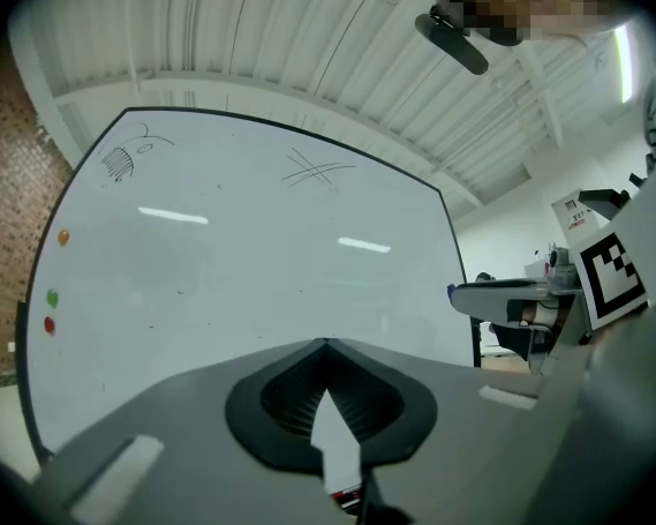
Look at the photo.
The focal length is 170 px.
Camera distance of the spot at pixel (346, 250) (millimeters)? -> 364
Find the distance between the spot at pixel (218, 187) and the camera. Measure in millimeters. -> 286
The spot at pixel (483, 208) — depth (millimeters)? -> 2827
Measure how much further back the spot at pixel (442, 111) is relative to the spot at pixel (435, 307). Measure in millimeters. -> 842
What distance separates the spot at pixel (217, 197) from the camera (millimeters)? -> 280
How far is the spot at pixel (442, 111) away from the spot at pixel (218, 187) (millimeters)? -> 2260
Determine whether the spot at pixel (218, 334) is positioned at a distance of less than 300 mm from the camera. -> Yes.
